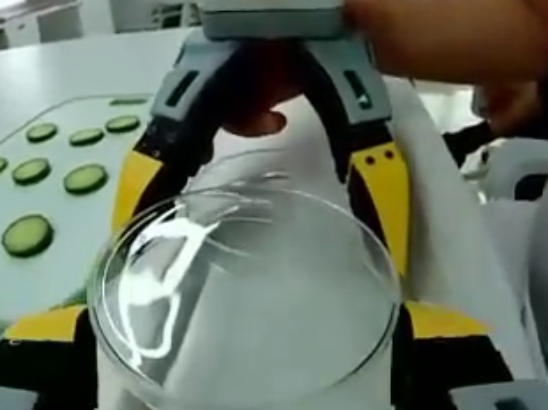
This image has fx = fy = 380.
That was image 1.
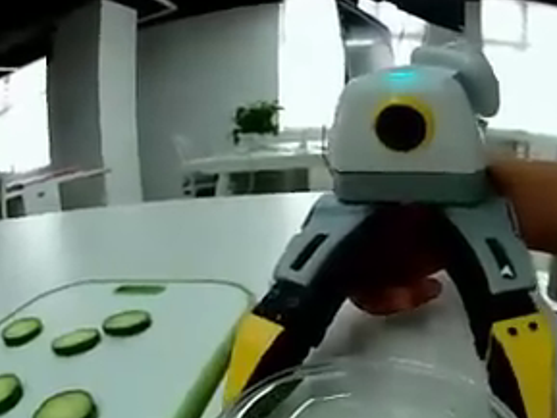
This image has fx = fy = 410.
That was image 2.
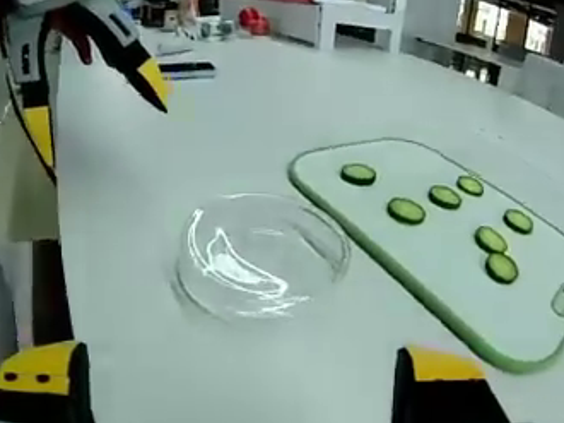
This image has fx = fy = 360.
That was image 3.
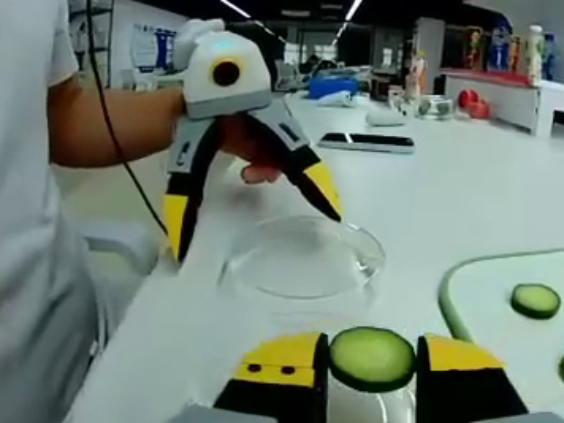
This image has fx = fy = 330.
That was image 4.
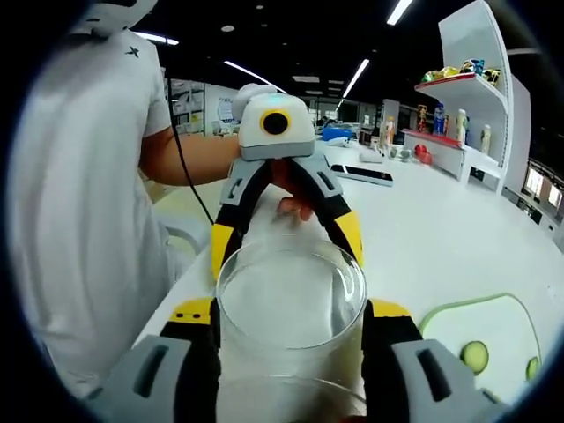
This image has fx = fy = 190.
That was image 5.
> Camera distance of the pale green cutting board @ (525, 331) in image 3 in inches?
I'd say 7.4 inches.
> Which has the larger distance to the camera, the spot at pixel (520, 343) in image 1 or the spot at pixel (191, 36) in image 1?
The spot at pixel (191, 36) in image 1 is the farther one.
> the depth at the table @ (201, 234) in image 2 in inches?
Roughly 18.5 inches from the viewpoint.
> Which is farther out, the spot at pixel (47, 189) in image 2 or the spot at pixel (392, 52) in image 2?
The spot at pixel (47, 189) in image 2, it's more distant.
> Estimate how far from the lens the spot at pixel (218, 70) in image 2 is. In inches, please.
Looks like 184.2 inches.
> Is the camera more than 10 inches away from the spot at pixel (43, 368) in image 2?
no
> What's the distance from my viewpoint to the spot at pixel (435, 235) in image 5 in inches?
Roughly 8.2 inches from the viewpoint.
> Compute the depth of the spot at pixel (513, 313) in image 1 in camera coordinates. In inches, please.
It's 5.5 inches away.
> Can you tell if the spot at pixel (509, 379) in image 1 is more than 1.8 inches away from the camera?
yes
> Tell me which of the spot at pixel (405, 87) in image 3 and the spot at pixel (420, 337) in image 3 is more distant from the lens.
That would be the spot at pixel (405, 87) in image 3.
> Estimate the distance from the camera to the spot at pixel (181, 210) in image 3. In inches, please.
Depth: 10.5 inches.
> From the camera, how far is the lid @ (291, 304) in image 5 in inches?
Maybe 4.7 inches.
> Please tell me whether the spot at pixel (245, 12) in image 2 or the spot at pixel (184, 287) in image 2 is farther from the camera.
The more distant is the spot at pixel (245, 12) in image 2.
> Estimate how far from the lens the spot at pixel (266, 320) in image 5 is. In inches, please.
About 4.2 inches from the camera.
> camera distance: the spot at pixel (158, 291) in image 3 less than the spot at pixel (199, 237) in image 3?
yes
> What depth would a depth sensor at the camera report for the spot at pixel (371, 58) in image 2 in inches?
It's about 35.7 inches away.
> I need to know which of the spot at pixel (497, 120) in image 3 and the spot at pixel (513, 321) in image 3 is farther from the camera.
The spot at pixel (497, 120) in image 3 is the farther one.
